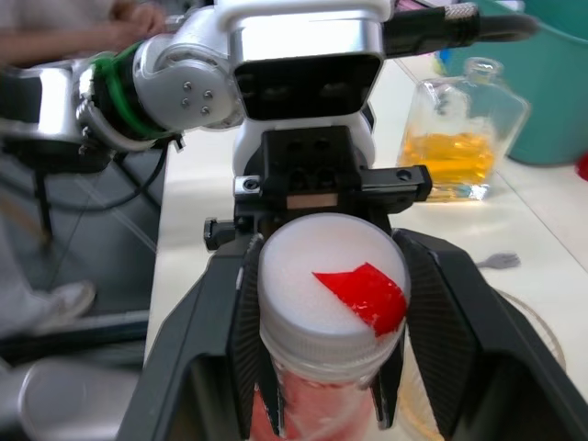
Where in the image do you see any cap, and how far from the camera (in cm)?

(x=332, y=285), 8.1 centimeters

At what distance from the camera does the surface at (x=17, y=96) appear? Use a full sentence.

The camera's distance to the surface at (x=17, y=96) comes out to 24.4 centimeters.

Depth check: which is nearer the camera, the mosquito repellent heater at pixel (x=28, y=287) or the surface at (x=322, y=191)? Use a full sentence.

I can't tell, because I don't see any mosquito repellent heater.

